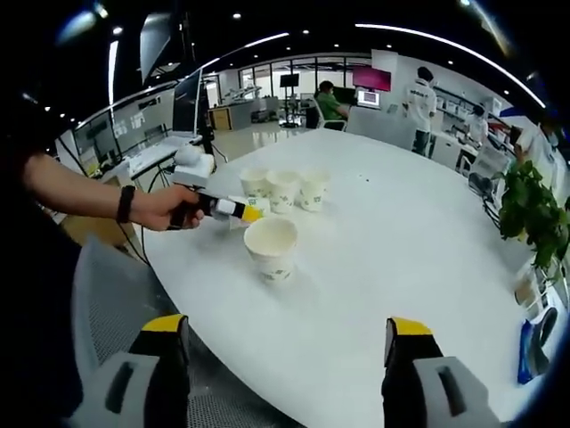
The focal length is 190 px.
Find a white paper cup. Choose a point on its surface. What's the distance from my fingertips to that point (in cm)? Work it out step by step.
Where the fingertips would meet: pixel (302, 303), depth ≈ 12.8 cm
White paper cup: pixel (270, 240), depth ≈ 25.1 cm
Forward = object depth - fingertip depth = 25.1 - 12.8 = 12.3 cm
Right of the fingertips ≈ -3.3 cm
Down from the fingertips ≈ -3.7 cm
Straight-line distance = sqrt(forward^2 + right^2 + down^2) = sqrt(12.3^2 + (-3.3)^2 + (-3.7)^2) = 13.3 cm
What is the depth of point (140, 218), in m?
0.23
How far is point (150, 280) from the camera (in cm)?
30.0
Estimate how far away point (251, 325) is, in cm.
24.8
